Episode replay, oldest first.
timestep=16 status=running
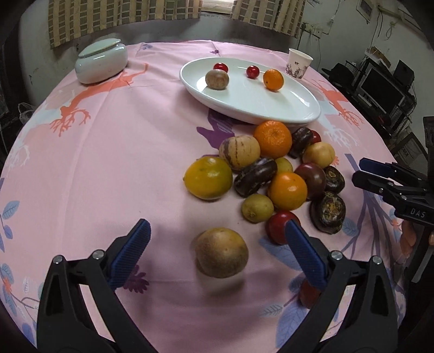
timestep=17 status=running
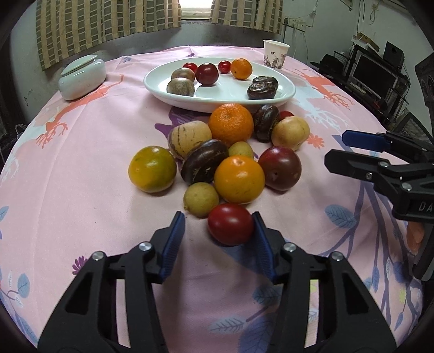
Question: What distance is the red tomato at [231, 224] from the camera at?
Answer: 0.101m.

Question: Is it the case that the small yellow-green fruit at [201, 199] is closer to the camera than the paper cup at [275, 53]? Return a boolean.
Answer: True

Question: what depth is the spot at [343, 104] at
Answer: 0.285m.

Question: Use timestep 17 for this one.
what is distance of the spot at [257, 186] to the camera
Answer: 0.117m.

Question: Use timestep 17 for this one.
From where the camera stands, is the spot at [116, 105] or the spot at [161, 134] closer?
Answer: The spot at [161, 134].

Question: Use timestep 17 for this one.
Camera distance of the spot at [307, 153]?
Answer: 0.182m.

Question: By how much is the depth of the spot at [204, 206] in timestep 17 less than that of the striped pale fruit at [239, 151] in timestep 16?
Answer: 0.036m.

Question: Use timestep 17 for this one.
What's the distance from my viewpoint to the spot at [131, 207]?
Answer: 0.128m.

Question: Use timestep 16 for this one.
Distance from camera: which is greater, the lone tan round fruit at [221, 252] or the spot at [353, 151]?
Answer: The spot at [353, 151].

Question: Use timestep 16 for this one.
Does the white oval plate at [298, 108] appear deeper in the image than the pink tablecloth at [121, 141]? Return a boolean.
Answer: True

